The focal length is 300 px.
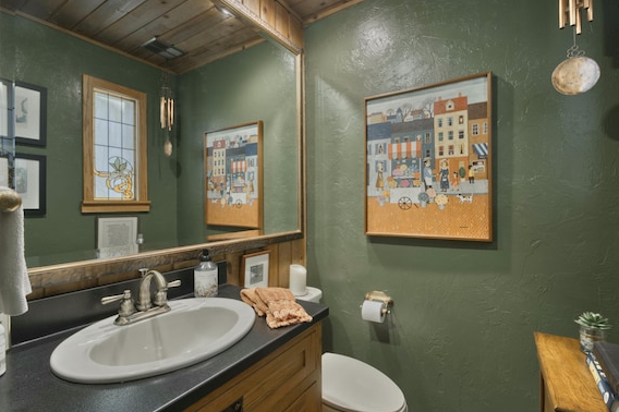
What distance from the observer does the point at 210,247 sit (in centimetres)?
136

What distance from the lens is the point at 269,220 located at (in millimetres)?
1792

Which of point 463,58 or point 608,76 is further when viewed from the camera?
point 463,58

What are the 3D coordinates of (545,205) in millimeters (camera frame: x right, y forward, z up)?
(1006, 1281, 2)

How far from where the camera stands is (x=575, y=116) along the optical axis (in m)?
1.22

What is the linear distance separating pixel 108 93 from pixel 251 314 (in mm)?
912

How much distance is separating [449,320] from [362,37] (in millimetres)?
1604

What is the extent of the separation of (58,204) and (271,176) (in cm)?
106

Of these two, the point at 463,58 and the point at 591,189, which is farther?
the point at 463,58

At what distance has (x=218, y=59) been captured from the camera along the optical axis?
150 centimetres

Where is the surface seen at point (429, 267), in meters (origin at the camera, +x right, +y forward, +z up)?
(0.62, 1.54, -0.32)

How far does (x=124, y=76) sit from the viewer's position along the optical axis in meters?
1.11

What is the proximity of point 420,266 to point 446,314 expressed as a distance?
261 millimetres

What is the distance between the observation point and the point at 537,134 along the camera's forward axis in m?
1.29

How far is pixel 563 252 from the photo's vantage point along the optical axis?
125cm

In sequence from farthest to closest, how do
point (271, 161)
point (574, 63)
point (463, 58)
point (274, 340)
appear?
point (271, 161)
point (463, 58)
point (574, 63)
point (274, 340)

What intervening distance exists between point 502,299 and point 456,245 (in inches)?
11.9

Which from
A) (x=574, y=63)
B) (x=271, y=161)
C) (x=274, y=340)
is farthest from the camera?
(x=271, y=161)

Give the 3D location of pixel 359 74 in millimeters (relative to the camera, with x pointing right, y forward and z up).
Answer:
(286, 1747, 756)

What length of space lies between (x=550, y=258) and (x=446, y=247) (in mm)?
410

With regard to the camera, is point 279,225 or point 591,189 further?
point 279,225

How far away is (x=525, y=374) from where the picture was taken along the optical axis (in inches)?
51.9

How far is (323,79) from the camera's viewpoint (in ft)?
6.18
